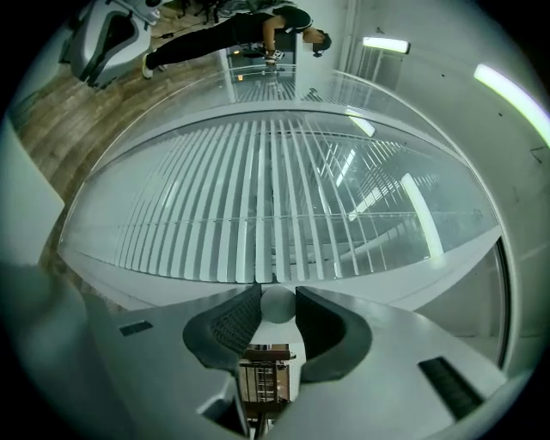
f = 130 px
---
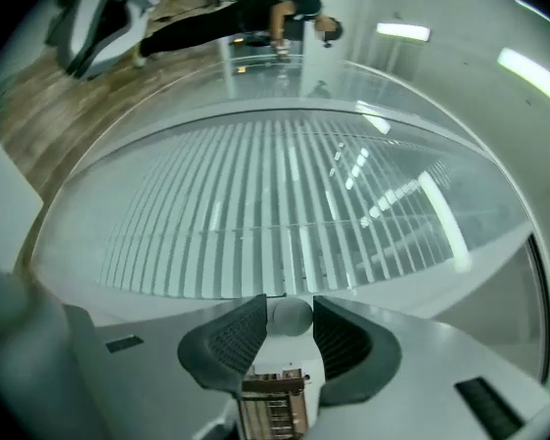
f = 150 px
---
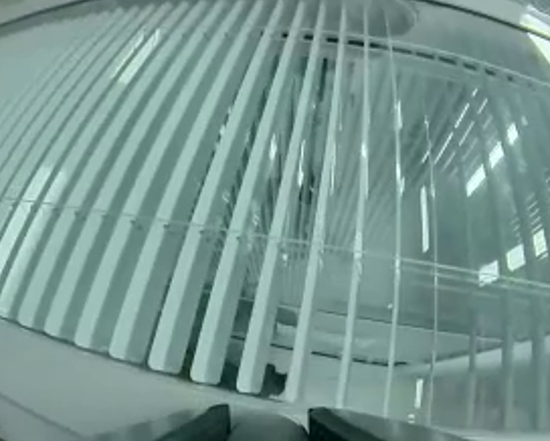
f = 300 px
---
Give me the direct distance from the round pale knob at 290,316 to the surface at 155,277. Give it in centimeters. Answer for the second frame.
about 16.3 cm
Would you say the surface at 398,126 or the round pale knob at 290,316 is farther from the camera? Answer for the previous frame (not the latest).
the surface at 398,126
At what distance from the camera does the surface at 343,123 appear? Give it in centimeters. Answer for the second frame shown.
about 28.3 cm
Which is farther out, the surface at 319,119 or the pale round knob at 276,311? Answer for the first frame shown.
the surface at 319,119
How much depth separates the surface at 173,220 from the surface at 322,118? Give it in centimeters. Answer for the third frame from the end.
about 10.6 cm
